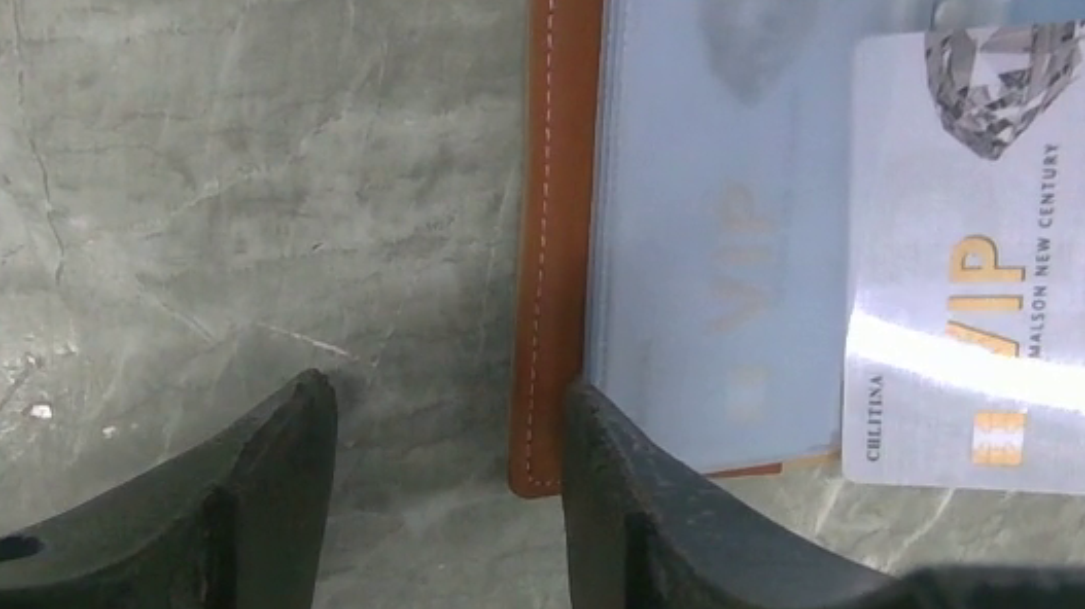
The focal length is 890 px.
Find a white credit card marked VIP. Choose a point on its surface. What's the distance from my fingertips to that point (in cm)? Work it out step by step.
Where the fingertips would meet: pixel (444, 392), depth ≈ 14.9 cm
White credit card marked VIP: pixel (1013, 324), depth ≈ 16.4 cm
Ahead = object depth - fingertip depth = 16.4 - 14.9 = 1.5 cm
Right of the fingertips ≈ 10.5 cm
Down from the fingertips ≈ -1.1 cm
Distance = sqrt(ahead^2 + right^2 + down^2) = sqrt(1.5^2 + 10.5^2 + (-1.1)^2) = 10.7 cm
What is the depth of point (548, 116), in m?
0.147
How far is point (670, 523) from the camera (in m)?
0.085
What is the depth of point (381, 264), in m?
0.154
